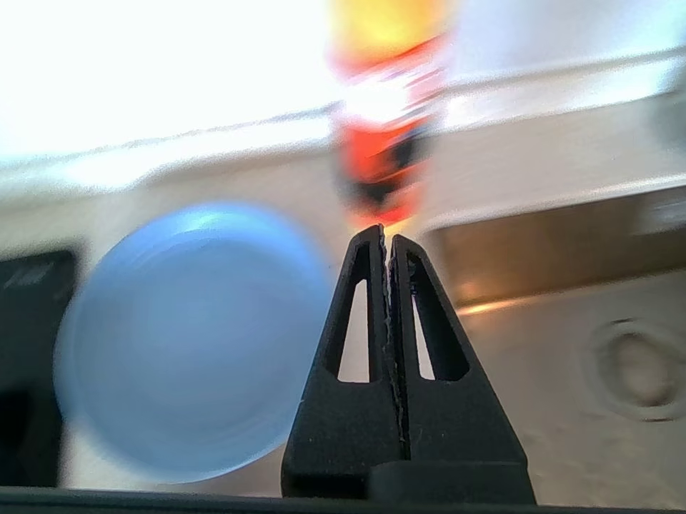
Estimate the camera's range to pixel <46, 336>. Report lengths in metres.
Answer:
Around 0.369 m.
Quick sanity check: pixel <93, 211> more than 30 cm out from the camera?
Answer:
yes
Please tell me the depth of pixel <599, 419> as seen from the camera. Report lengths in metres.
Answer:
Maybe 0.520 m.
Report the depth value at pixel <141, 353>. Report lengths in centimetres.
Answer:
34.8 cm or so.
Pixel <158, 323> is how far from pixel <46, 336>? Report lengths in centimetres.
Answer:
About 9.4 cm apart.
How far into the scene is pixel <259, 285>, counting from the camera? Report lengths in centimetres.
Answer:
Somewhere near 38.1 cm.
